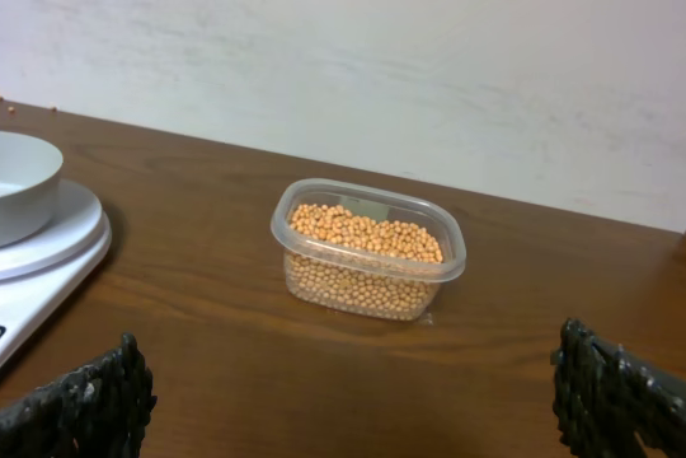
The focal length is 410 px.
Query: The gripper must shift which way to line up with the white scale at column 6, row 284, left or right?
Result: left
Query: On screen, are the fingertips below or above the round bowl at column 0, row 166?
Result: below
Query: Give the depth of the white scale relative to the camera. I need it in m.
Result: 0.279
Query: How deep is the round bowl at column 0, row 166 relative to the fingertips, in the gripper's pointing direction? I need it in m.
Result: 0.251
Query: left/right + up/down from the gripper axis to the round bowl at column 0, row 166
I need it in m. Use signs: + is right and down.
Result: [-0.282, 0.022]
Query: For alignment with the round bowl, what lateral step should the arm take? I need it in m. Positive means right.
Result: -0.282
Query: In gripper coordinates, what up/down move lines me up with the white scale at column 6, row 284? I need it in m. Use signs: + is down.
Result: 0.080
